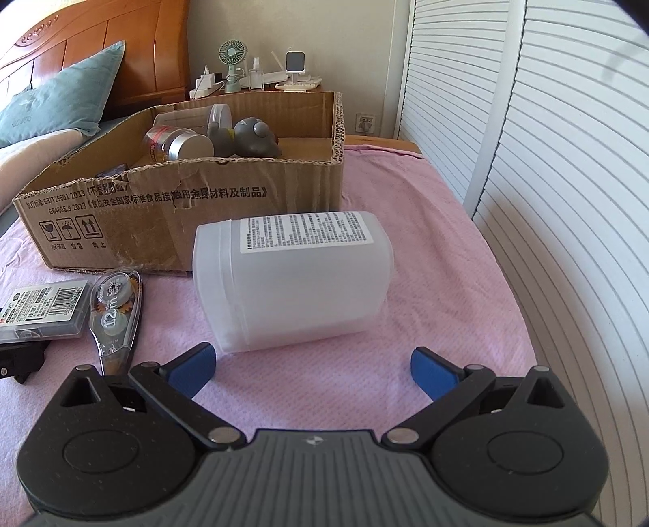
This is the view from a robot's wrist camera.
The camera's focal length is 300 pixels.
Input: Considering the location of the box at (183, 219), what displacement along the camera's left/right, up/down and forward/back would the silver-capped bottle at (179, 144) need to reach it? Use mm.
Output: right: 46 mm; down: 86 mm; back: 74 mm
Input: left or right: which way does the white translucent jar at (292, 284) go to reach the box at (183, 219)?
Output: left
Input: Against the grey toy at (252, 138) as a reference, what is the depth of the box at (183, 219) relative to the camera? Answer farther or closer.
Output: closer
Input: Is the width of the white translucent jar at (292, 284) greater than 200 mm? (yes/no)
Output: no
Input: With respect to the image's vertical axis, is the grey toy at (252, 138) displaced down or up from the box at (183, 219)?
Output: up
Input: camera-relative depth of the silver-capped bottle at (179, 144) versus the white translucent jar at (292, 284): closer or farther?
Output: farther
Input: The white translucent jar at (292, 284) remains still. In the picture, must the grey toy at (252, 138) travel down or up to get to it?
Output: down
